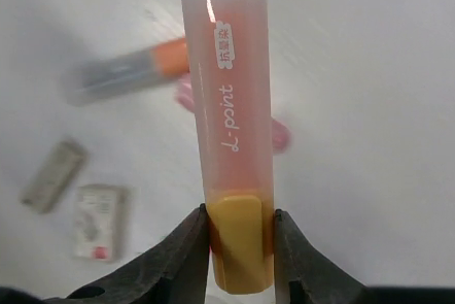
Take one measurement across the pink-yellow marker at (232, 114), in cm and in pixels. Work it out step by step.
Physical span ≈ 2.4 cm
Endpoints: (195, 118), (270, 112)
Apparent span = sqrt((270 - 195)^2 + (118 - 112)^2) = 75 px
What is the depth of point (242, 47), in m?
0.119
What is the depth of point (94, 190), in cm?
29.7
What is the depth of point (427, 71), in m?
0.283
